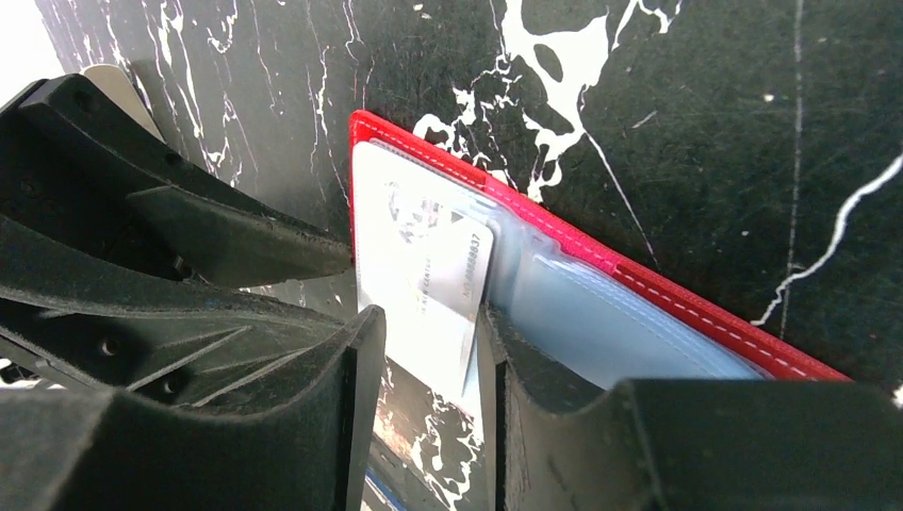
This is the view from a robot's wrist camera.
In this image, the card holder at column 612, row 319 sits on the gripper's right.
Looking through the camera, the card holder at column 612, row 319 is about 11.0 centimetres away.
